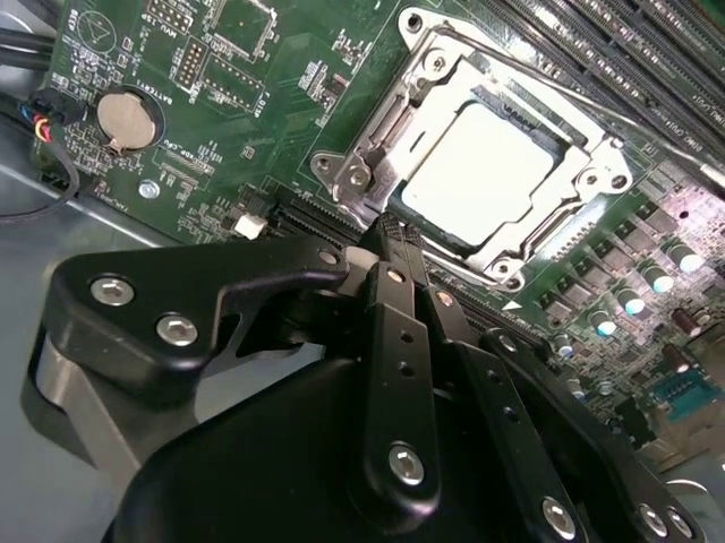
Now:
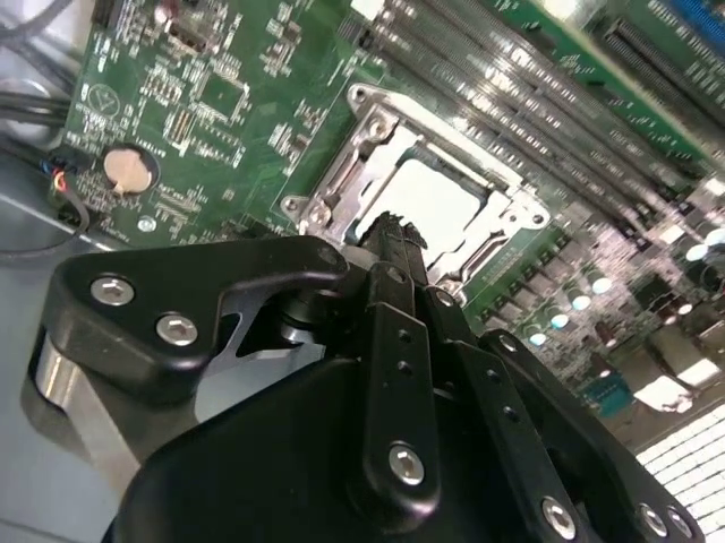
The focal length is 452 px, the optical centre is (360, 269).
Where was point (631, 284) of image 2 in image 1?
[720, 263]
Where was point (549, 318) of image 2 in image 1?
[622, 303]
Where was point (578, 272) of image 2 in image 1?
[659, 247]
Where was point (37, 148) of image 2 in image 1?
[18, 98]
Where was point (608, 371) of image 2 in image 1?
[686, 366]
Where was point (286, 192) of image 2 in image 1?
[317, 148]
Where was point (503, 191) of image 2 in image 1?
[581, 146]
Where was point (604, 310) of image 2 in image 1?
[685, 294]
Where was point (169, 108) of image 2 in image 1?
[177, 39]
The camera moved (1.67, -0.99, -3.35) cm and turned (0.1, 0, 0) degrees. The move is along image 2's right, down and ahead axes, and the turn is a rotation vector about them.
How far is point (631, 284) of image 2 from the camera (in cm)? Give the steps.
Same point in image 1: (720, 263)
Lens distortion: small
Corrected for the turn = (720, 263) rotated by (-0.1, 0, 0) degrees = (720, 264)
Shift in x = 720 − 631 = 89 px
Pixels from centre = 720 − 360 = 360 px
Depth = (focal length × move right − pixels from centre × move ahead) / shift = (452 × 1.67 − 360 × (-3.35)) / 89 = (754.84 − (-1206)) / 89 = 1960.84 / 89 = 22.0 cm
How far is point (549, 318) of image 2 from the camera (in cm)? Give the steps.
Same point in image 1: (622, 303)
Lens distortion: small
Corrected for the turn = (622, 303) rotated by (-0.1, 0, 0) degrees = (622, 304)
Shift in x = 622 − 549 = 73 px
Pixels from centre = 622 − 360 = 262 px
Depth = (focal length × move right − pixels from centre × move ahead) / shift = (452 × 1.67 − 262 × (-3.35)) / 73 = (754.84 − (-877.7)) / 73 = 1632.54 / 73 = 22.4 cm
